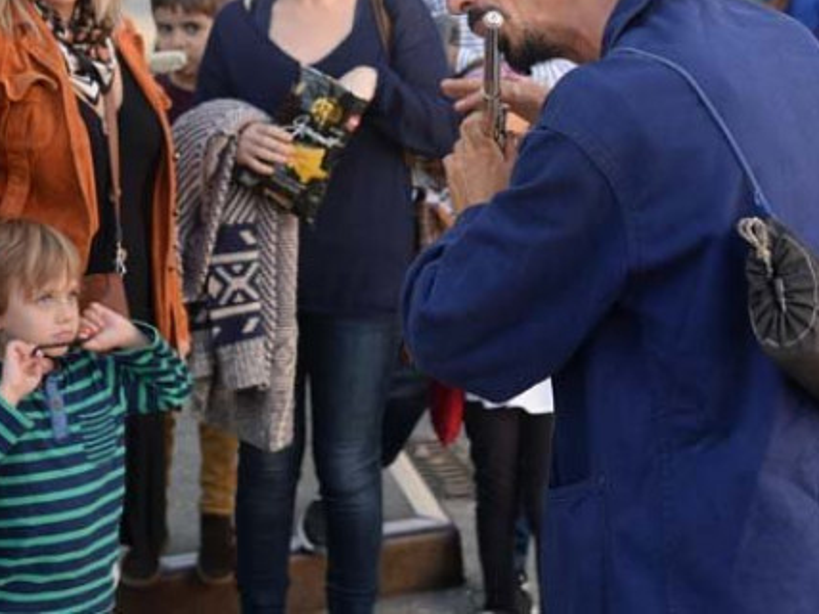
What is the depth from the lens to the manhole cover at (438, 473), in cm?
635.5
